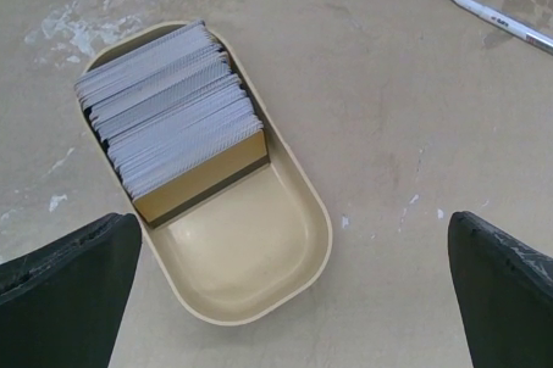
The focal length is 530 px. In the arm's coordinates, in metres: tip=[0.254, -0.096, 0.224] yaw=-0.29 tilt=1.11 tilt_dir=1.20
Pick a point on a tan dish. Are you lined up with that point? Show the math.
Tan dish: pixel (241, 247)
Going straight down, the gripper lands at: (255, 258)
Error right in the picture ~ -0.009 m
Error up in the picture ~ 0.006 m
Picture right, in the arm's axes = (cos(yaw), sin(yaw)) = (cos(-0.29), sin(-0.29)) = (0.958, -0.286)
Picture up, in the arm's axes = (-sin(yaw), cos(yaw)) = (0.286, 0.958)
Move = error right * picture right + error up * picture up = -0.009 * (0.958, -0.286) + 0.006 * (0.286, 0.958) = (-0.007, 0.008) m
Target = tip + move = (0.254, -0.096) + (-0.007, 0.008) = (0.247, -0.088) m
Length of the move = sqrt((-0.007)**2 + 0.008**2) = 0.011 m
Lined up (within 0.02 m)? 0.011 < 0.02, so yes
